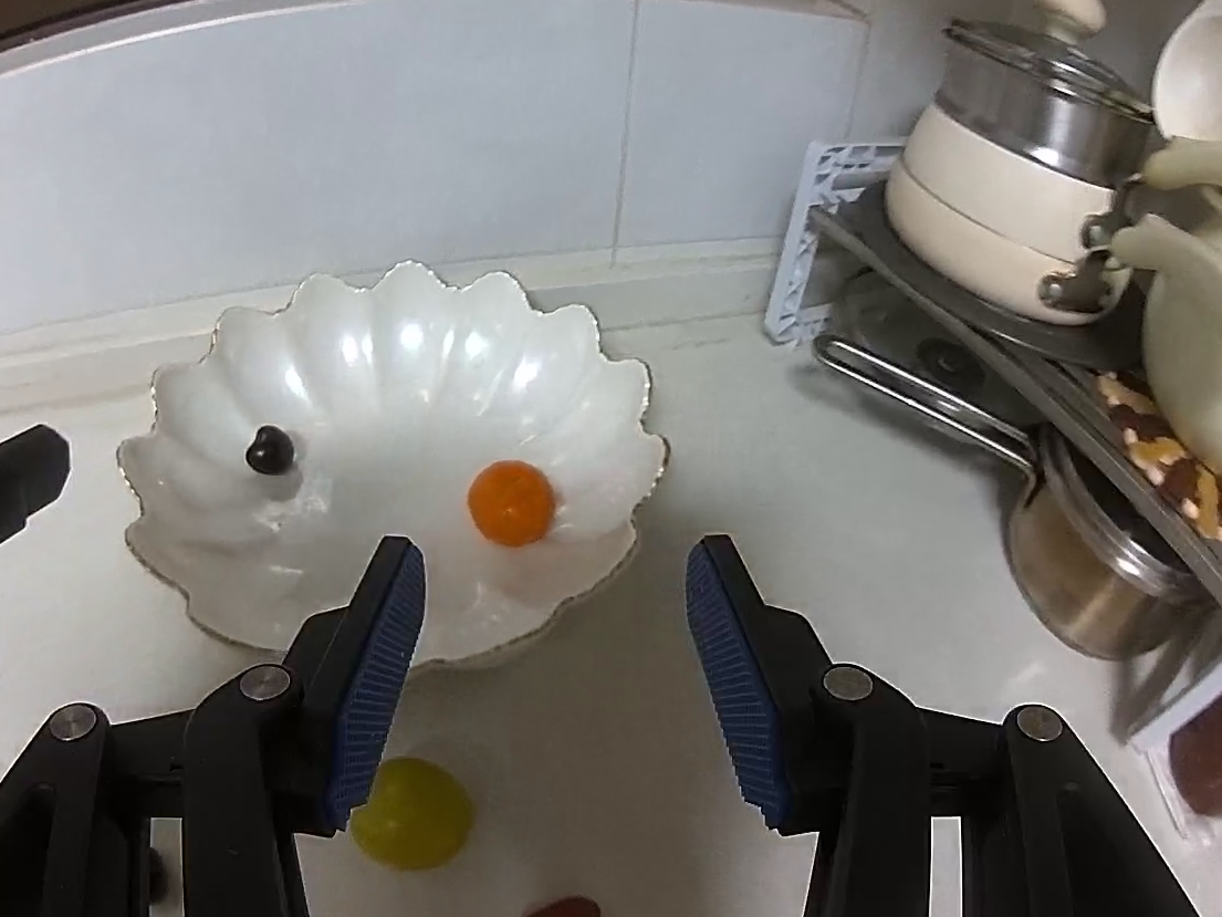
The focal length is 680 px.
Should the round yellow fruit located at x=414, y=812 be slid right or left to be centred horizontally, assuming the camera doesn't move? right
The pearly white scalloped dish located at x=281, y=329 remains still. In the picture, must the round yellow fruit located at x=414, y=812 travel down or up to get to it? up
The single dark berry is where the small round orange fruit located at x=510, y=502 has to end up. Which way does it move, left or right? left
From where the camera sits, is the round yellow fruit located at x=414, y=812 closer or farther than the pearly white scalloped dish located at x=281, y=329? closer
